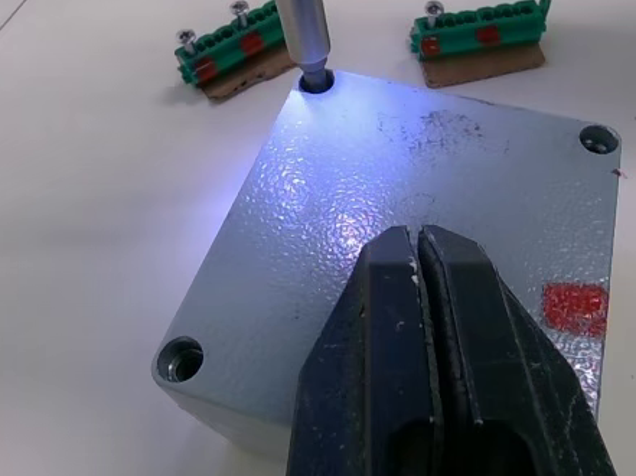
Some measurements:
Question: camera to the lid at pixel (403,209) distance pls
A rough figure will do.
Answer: About 4in.

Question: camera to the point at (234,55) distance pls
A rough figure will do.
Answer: About 8in.

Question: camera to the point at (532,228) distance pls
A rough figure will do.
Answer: About 4in.

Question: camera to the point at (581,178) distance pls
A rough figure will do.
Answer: About 4in.

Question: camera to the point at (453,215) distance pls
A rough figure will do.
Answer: About 4in.

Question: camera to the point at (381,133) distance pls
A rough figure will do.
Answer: About 5in.

